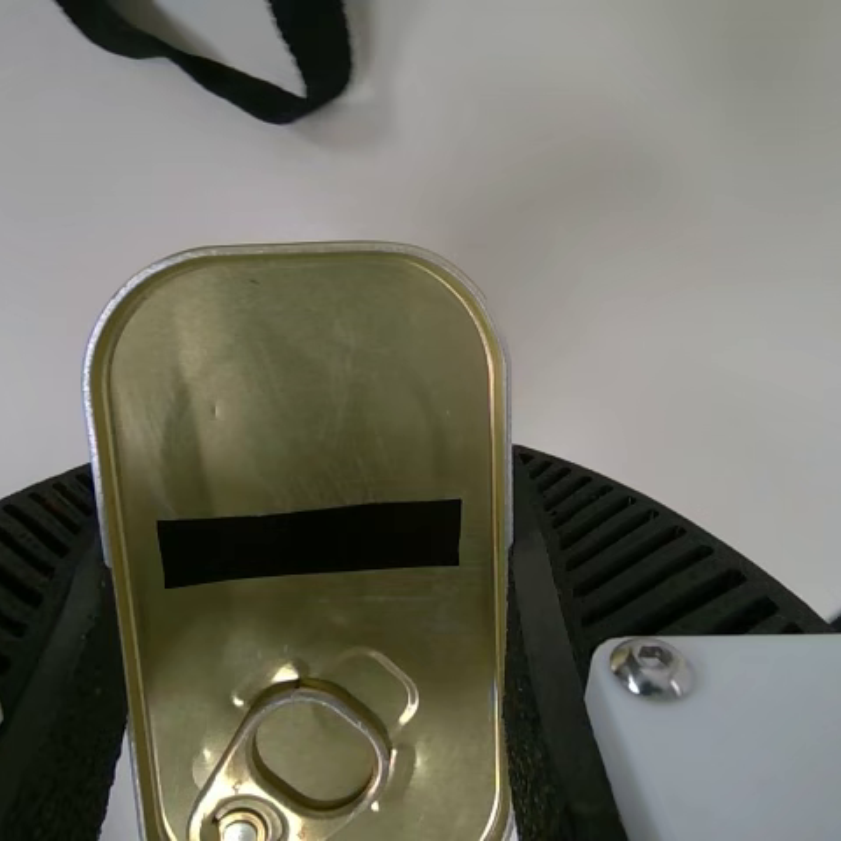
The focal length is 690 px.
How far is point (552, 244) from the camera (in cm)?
24.0
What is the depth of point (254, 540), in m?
0.092
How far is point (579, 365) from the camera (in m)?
0.241
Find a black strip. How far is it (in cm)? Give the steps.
Location: (310, 542)
Endpoints: (160, 554), (459, 531)
Apparent span = √((459 - 160)² + (554 - 531)²) = 300 px
Physical span ≈ 4.0 cm
Depth = focal length × physical span / apparent span = 690 × 4.0 / 300 = 9.2 cm
